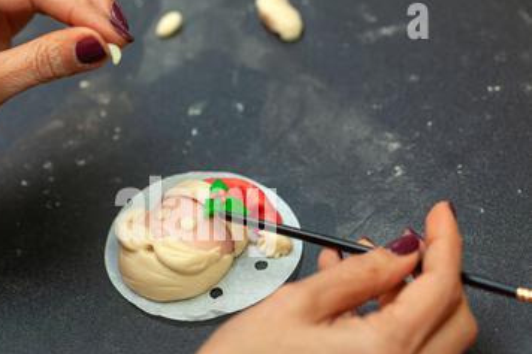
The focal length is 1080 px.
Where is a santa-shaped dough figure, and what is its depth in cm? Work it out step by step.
Position in the image: (193, 238)
Opposite edges: (120, 268), (274, 206)
Apparent span = sqrt((274 - 120)^2 + (268 - 206)^2) = 166 px
Physical span: about 6.8 cm
Depth = focal length * physical span / apparent span = 1080 * 6.8 / 166 = 44.2 cm
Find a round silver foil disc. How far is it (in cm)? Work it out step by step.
Position in the image: (233, 284)
Opposite edges: (108, 274), (299, 260)
Apparent span = sqrt((299 - 108)^2 + (274 - 260)^2) = 192 px
Physical span: about 8.0 cm
Depth = focal length * physical span / apparent span = 1080 * 8.0 / 192 = 45.0 cm
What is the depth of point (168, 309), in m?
0.45
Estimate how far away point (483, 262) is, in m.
0.45
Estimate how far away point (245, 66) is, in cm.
53.0
